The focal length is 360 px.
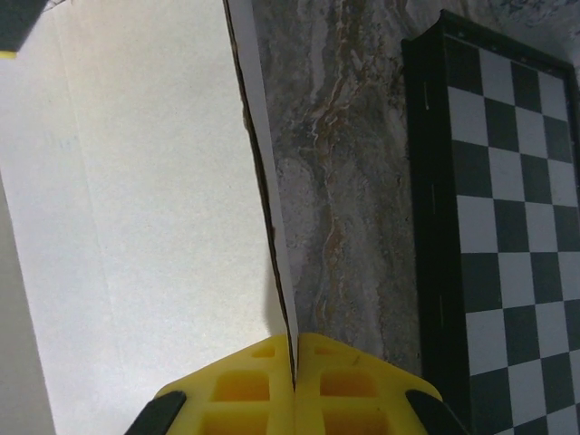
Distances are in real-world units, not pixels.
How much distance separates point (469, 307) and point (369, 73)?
0.185m

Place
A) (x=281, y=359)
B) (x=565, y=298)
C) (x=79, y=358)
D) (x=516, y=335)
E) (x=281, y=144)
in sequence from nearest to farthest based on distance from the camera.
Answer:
(x=281, y=359)
(x=79, y=358)
(x=281, y=144)
(x=516, y=335)
(x=565, y=298)

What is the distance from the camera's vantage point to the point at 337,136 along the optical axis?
0.825 ft

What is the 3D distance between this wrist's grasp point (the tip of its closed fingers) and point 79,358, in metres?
0.112

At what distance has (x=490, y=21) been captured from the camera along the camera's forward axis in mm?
357

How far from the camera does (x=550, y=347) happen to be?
268 mm

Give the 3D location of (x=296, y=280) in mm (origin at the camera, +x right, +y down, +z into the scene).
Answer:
(4, 39, 223)

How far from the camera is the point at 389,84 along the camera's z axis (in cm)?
28.1

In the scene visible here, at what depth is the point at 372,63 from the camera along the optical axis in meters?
0.275

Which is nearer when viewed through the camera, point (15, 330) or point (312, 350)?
point (312, 350)

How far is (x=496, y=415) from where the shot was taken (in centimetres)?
23.2

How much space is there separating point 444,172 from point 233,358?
0.719ft

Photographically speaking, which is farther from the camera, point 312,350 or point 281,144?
point 281,144

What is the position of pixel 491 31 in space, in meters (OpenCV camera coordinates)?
(0.160, -0.149, 0.280)

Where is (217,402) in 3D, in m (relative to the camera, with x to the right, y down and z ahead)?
(-0.013, 0.032, 0.061)

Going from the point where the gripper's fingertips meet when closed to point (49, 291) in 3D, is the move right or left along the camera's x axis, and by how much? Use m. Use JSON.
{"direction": "left", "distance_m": 0.109}

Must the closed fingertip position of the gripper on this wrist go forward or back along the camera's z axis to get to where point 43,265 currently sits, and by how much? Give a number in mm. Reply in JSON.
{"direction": "forward", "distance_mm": 63}

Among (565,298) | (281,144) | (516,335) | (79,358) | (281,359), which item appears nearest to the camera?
(281,359)

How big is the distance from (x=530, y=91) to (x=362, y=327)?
0.247 m

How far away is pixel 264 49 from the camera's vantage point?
0.762ft

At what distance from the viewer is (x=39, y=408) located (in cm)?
15.7

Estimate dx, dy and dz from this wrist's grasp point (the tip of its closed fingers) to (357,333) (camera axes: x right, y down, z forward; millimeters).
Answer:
(44, 43, 146)

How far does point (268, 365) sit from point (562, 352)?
305 millimetres

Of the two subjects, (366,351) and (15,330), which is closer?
(15,330)

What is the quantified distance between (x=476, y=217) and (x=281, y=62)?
0.565ft

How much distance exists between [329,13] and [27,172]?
0.223 m

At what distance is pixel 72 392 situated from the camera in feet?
0.506
